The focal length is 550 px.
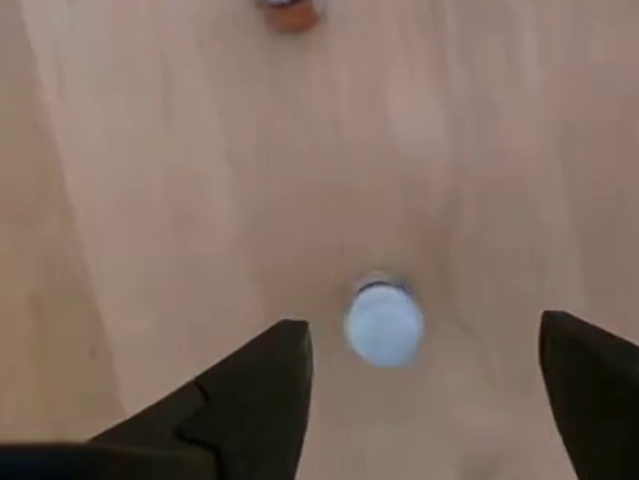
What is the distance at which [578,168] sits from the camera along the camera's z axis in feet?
0.488

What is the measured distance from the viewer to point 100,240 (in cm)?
16.2

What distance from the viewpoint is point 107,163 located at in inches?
6.31

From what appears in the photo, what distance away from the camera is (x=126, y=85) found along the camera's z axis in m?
0.158

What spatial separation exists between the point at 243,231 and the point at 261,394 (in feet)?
0.294

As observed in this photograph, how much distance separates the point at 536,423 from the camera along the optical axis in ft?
0.509

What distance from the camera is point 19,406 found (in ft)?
0.551

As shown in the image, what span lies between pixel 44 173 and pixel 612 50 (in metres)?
0.164

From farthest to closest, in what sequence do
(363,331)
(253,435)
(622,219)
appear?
(622,219) → (363,331) → (253,435)

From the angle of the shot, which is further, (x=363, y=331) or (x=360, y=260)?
(x=360, y=260)

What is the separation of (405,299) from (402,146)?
49 millimetres

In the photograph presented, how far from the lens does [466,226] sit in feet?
0.501

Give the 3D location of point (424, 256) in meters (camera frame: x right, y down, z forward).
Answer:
(0.030, 0.005, 0.155)

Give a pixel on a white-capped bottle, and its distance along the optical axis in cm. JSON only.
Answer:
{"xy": [382, 321], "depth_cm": 12.0}

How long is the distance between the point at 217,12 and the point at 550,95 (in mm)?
95

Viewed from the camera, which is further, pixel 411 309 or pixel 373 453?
pixel 373 453

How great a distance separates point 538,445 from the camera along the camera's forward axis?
0.511 feet

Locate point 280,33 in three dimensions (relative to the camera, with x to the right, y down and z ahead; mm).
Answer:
(-10, -57, 153)
